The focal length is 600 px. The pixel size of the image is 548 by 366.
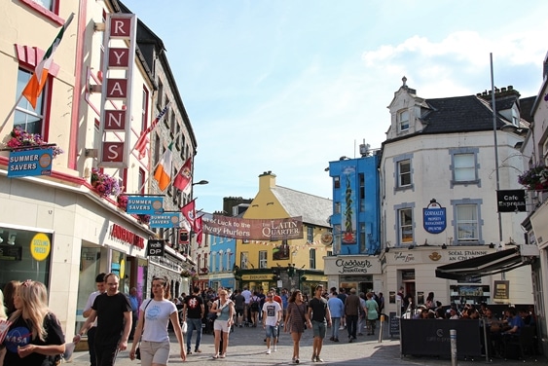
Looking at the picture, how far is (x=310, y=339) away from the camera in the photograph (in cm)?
2154

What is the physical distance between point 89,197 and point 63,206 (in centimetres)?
91

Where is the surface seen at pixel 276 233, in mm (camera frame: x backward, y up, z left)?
(-32362, -2696, -159)

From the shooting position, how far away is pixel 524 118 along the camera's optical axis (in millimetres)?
37299

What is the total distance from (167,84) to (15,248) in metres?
16.6

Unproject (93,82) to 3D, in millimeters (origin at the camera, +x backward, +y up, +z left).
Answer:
(-15541, 2600, 4647)

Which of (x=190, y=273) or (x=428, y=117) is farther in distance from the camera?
(x=190, y=273)

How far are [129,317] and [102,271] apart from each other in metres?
9.27

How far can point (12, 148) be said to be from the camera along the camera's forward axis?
12.0 meters

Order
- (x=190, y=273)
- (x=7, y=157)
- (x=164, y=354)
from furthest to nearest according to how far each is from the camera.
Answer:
(x=190, y=273) > (x=7, y=157) > (x=164, y=354)

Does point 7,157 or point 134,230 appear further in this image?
point 134,230

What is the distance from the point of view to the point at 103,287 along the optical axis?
910 centimetres

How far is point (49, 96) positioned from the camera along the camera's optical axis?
13588mm

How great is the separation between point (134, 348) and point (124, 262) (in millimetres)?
11682

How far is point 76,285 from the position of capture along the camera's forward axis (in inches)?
557

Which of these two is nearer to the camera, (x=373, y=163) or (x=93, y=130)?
(x=93, y=130)

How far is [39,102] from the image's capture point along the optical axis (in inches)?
530

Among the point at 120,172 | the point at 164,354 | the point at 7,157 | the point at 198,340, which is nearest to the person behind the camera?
the point at 164,354

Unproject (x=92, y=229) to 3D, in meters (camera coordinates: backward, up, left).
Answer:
(-15.46, -1.19, 4.64)

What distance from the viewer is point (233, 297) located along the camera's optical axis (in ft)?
93.9

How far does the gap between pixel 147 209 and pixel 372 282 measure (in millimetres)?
24077

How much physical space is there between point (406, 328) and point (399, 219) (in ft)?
55.6

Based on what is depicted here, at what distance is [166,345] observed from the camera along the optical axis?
7958mm
